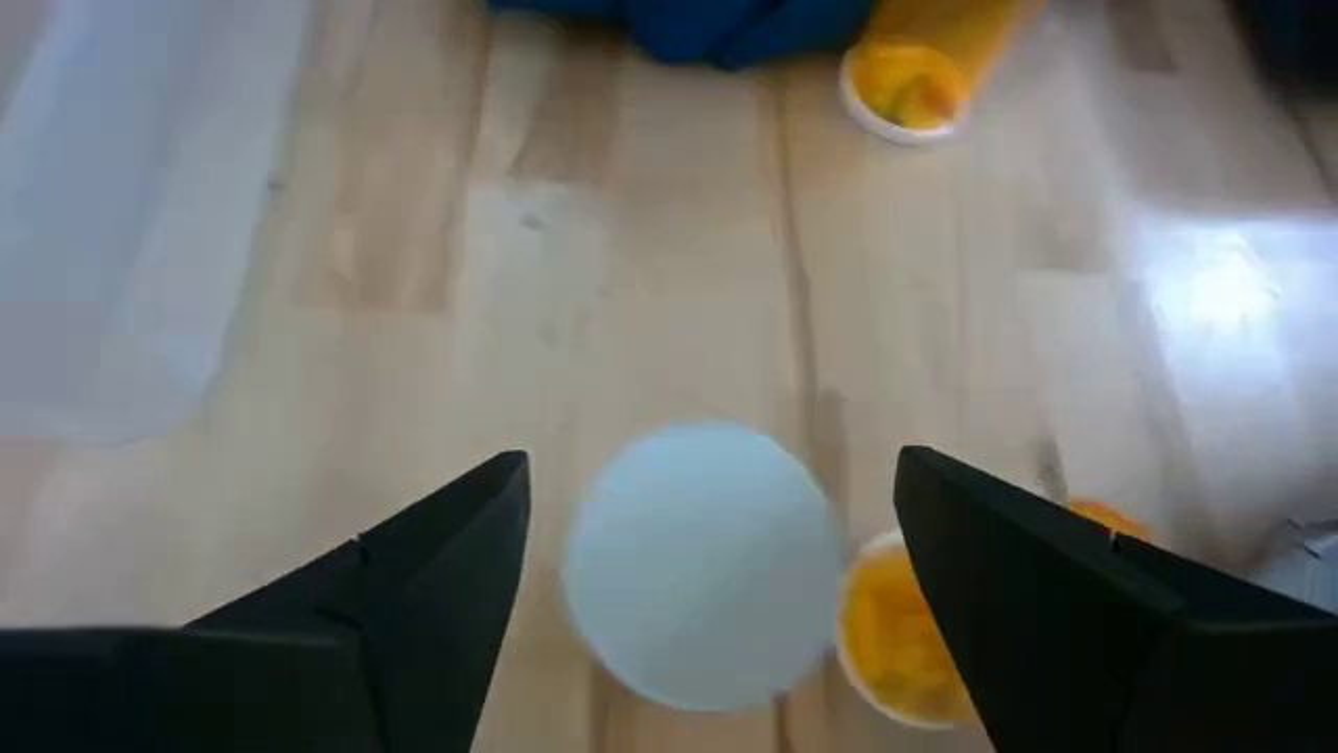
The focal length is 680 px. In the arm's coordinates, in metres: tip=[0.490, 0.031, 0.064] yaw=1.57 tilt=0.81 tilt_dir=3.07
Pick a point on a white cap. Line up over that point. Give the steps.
White cap: pixel (705, 561)
Where the gripper would land: (723, 507)
Offset right in the picture ≈ -0.003 m
Offset up in the picture ≈ -0.009 m
Picture right, in the arm's axes = (cos(yaw), sin(yaw)) = (cos(1.57), sin(1.57)) = (0.001, 1.000)
Picture up, in the arm's axes = (-sin(yaw), cos(yaw)) = (-1.000, 0.001)
Move = offset right * picture right + offset up * picture up = -0.003 * (0.001, 1.000) + (-0.009) * (-1.000, 0.001) = (0.009, -0.003) m
Target = tip + move = (0.490, 0.031) + (0.009, -0.003) = (0.499, 0.028) m
Distance to move = sqrt(0.009^2 + (-0.003)^2) = 0.009 m
Lined up before the move (within 0.02 m)? 0.009 < 0.02, so yes
